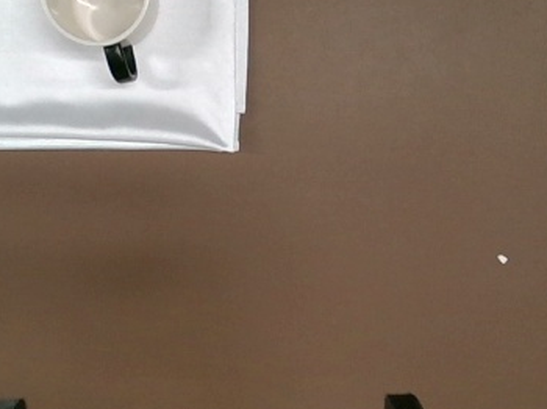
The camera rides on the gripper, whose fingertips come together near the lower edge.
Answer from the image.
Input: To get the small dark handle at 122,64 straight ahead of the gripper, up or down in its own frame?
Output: Move up.
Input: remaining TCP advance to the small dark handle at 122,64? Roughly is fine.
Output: Something like 42 cm.
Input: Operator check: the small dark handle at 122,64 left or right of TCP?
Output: Left!
